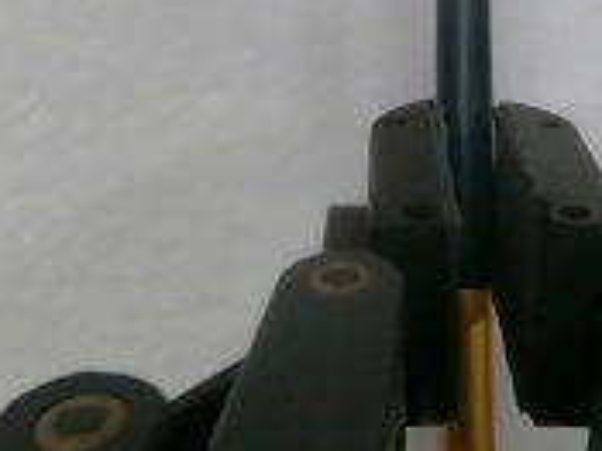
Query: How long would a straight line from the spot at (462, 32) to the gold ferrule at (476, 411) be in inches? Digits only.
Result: 2.2
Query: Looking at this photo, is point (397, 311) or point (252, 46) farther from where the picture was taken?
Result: point (252, 46)
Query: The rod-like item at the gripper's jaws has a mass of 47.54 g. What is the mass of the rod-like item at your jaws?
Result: The rod-like item has a mass of 47.54 g.
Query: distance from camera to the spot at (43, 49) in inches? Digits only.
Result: 5.1
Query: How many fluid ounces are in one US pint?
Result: 16 US fluid ounces
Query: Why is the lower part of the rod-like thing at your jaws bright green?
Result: The lower part isn't green; it is a gold or orange colour.
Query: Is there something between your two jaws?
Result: Yes, there is.
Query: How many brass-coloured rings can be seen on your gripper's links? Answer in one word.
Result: Two
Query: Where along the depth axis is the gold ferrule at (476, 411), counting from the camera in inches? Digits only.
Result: 3.6
